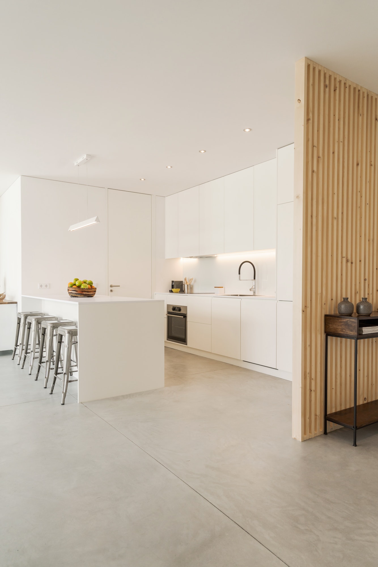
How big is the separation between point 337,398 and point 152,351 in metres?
1.91

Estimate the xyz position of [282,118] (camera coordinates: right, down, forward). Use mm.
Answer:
(898, -1594, 3602)

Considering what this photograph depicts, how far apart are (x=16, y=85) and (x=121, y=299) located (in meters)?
2.17

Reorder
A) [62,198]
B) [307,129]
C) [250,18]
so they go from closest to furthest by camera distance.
[250,18] < [307,129] < [62,198]

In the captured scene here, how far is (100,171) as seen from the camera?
17.6 ft

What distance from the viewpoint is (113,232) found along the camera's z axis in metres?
6.33

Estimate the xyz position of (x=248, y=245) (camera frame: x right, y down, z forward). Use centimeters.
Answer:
(79, -50, 502)

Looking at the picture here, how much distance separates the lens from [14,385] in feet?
13.4

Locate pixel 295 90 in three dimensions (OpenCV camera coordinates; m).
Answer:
(0.78, -1.40, 2.71)

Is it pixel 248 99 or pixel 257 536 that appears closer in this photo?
pixel 257 536

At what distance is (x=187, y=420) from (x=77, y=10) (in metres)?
2.93

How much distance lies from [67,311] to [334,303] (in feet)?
11.1

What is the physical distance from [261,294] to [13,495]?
3.96 metres

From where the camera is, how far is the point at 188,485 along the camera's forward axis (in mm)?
2088

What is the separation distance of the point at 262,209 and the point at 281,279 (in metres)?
1.01

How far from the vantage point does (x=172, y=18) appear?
2.26 metres

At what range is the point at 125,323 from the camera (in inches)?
151

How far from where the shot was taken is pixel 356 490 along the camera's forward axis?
2.04m

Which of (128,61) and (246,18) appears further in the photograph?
(128,61)

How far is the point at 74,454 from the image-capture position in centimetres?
246

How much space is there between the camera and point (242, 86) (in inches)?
120

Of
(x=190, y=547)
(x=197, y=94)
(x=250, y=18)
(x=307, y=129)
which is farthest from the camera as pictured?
(x=197, y=94)

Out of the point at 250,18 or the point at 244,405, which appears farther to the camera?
the point at 244,405
